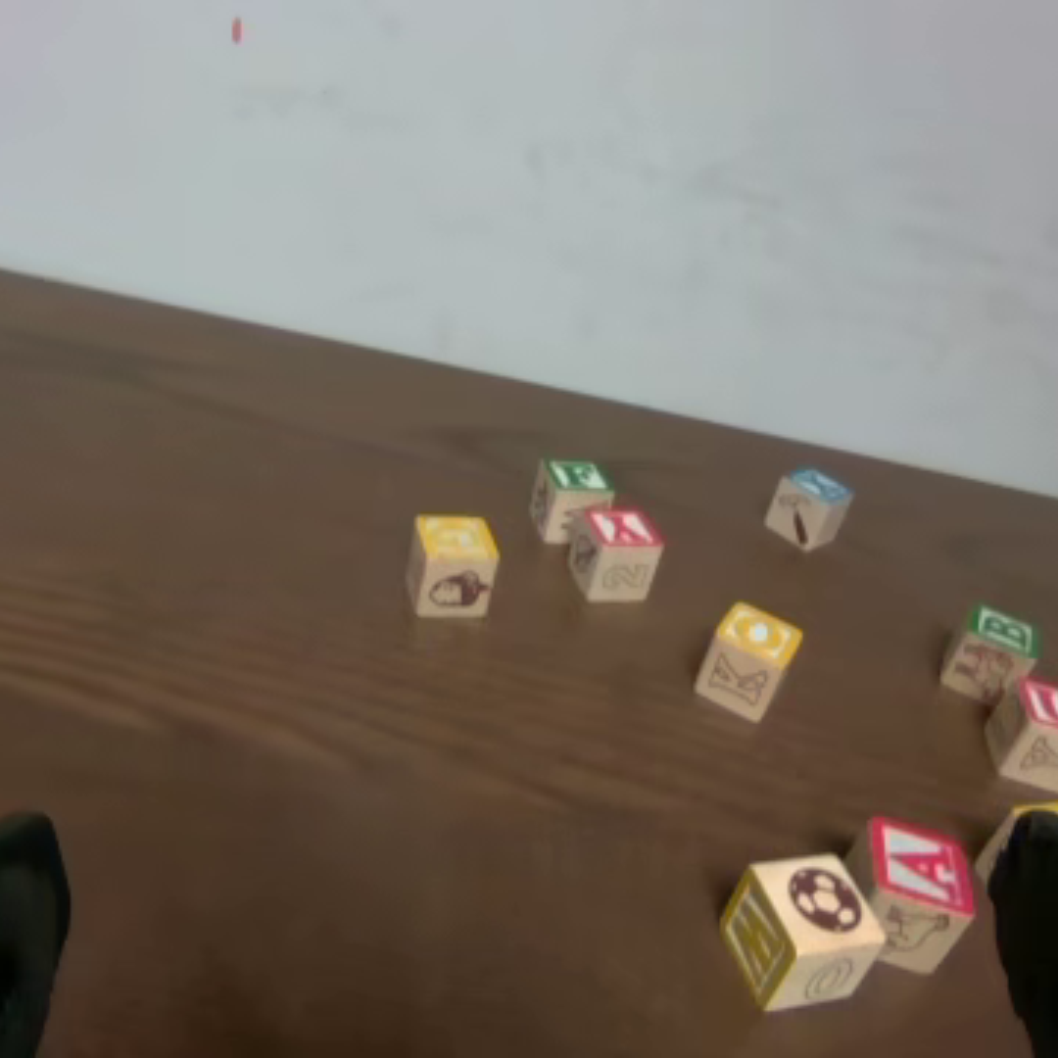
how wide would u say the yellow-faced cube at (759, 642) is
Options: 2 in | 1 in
1 in
